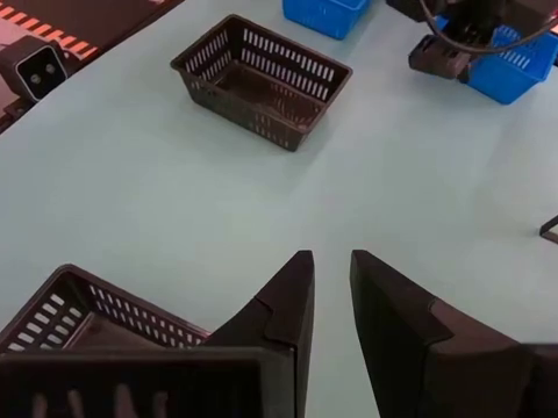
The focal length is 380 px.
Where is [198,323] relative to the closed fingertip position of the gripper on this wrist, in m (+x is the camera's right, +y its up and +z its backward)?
(-0.082, -0.072, -0.198)

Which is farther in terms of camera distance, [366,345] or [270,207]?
[270,207]

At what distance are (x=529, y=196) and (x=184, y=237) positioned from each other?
37.8 cm

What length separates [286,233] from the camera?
13.99 inches

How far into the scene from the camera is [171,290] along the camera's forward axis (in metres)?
0.32

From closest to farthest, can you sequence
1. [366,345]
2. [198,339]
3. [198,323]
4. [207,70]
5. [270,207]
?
[366,345] < [198,339] < [198,323] < [270,207] < [207,70]

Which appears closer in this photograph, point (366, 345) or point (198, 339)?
point (366, 345)

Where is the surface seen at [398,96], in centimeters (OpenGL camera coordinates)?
(15.1, 14.2, -47.1)

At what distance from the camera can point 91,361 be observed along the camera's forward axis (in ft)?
0.12

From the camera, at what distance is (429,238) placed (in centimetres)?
37.0

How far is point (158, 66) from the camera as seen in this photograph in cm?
44.6

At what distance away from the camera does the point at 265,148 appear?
1.324 ft

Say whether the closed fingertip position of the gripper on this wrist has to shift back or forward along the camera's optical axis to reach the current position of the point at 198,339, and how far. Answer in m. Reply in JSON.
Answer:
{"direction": "forward", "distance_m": 0.155}

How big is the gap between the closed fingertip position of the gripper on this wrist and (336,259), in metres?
0.24

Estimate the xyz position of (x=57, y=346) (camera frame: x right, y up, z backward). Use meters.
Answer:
(-0.159, -0.099, -0.281)

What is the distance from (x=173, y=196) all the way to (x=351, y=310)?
0.19 metres

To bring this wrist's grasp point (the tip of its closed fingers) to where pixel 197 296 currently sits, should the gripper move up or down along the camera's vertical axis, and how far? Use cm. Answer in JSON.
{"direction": "down", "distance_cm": 5.3}

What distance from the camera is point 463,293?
0.34m

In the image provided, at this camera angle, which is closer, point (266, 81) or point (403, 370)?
point (403, 370)

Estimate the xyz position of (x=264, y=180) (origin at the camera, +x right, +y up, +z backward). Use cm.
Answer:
(-1.4, 2.9, -38.3)

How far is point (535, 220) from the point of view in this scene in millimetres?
396

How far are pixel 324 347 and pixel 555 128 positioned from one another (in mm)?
433

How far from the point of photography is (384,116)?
0.45 metres

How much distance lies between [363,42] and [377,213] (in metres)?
0.28

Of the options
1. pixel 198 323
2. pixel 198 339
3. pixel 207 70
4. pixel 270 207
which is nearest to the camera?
pixel 198 339

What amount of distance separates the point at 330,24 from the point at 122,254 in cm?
39.1

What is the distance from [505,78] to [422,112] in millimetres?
117
